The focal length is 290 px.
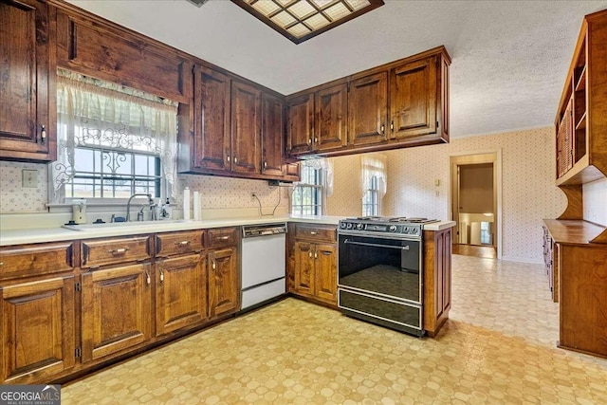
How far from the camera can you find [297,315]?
2771 millimetres

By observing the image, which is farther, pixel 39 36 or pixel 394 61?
pixel 394 61

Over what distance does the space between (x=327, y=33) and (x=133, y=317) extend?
2500mm

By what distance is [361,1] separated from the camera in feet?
6.03

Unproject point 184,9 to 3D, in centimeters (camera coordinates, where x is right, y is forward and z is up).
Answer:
(-79, 189, 128)

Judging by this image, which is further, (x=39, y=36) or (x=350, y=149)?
(x=350, y=149)

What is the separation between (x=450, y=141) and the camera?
5.77 meters

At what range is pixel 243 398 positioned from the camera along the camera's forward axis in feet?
5.26

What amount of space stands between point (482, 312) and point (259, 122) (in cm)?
304

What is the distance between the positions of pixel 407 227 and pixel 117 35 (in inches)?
105

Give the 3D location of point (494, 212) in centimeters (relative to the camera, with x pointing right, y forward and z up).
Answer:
(366, 550, -20)

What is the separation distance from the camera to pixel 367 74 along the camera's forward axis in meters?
2.82

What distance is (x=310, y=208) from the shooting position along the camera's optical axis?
4.91 m

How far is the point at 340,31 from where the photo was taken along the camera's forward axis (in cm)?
216

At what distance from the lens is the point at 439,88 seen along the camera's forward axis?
7.95ft

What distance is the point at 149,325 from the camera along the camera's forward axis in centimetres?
207

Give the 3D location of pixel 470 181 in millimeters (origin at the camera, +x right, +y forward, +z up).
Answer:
(3883, 6648, 484)

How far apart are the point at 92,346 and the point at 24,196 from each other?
114cm

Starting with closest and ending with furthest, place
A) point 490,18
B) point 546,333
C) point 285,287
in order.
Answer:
1. point 490,18
2. point 546,333
3. point 285,287

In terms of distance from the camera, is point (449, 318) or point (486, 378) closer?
point (486, 378)

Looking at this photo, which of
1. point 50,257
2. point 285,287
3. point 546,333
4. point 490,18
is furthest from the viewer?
point 285,287

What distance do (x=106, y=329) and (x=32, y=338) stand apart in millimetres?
363

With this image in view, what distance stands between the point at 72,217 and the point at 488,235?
7.23 metres
